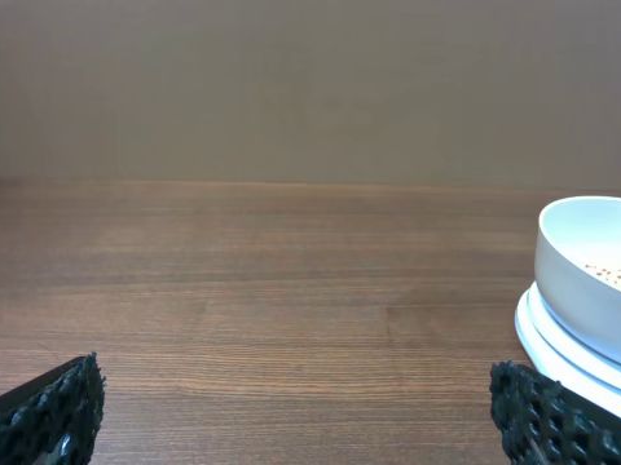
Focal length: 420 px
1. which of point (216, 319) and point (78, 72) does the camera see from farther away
Point (78, 72)
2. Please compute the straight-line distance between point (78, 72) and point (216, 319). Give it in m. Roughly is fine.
About 0.40 metres
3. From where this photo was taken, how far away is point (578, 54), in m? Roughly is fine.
About 0.54 metres
